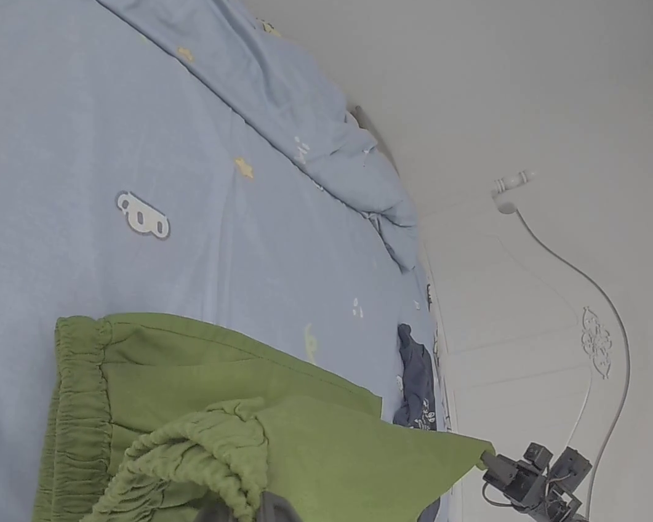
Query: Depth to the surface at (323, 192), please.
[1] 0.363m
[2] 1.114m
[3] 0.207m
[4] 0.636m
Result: [4]
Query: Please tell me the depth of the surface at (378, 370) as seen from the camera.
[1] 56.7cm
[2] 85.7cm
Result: [1]
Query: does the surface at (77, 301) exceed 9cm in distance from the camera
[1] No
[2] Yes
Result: [2]
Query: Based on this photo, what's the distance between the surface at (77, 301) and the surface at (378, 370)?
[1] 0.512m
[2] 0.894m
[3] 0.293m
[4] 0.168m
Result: [1]
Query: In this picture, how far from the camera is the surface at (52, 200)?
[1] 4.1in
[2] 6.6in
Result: [2]
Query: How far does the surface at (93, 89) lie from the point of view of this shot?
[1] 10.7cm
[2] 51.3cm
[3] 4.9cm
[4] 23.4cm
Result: [4]
